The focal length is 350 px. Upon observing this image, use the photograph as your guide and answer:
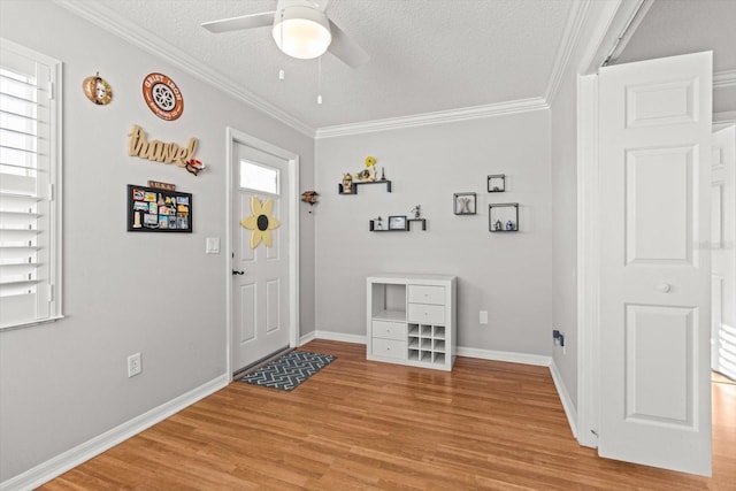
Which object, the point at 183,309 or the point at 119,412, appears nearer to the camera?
the point at 119,412

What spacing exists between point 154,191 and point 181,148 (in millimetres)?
379

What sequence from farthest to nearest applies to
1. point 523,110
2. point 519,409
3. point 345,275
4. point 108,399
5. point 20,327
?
point 345,275 > point 523,110 > point 519,409 > point 108,399 > point 20,327

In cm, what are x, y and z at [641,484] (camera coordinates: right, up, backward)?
(135, -118, -172)

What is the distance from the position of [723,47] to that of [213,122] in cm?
360

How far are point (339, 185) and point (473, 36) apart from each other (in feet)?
7.18

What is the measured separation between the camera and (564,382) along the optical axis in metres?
2.62

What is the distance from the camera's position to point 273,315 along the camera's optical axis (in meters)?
3.61

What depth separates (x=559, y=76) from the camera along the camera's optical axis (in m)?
2.65

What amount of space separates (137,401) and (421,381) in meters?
2.09

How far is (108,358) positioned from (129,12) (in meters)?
2.04

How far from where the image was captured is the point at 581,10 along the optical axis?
1.92m

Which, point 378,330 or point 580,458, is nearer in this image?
point 580,458

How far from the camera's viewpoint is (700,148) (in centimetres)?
169

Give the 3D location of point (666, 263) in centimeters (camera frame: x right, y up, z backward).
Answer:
(152, -9, -177)

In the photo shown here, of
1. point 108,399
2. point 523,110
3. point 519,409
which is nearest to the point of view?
point 108,399

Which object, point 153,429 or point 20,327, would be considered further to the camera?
point 153,429

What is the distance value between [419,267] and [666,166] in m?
2.33

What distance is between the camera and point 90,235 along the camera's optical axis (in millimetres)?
1981

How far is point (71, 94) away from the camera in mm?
1896

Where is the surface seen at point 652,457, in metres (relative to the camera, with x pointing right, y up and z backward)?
(1.48, -1.10, -1.81)

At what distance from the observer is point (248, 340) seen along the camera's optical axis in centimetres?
328

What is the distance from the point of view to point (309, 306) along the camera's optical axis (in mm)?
4168
